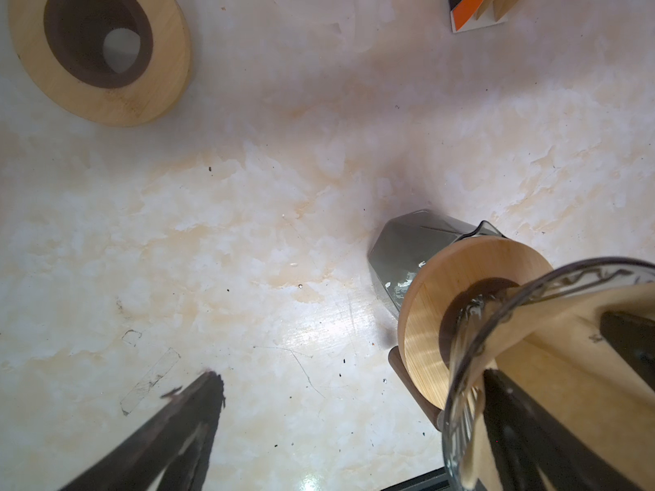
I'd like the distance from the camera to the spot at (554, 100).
I'd say 233 millimetres.
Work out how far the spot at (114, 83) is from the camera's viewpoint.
Somewhere near 186 millimetres.
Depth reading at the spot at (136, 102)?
188 millimetres from the camera.
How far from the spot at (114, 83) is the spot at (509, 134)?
Just about 310 millimetres.
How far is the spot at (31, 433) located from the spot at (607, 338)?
roughly 407 millimetres
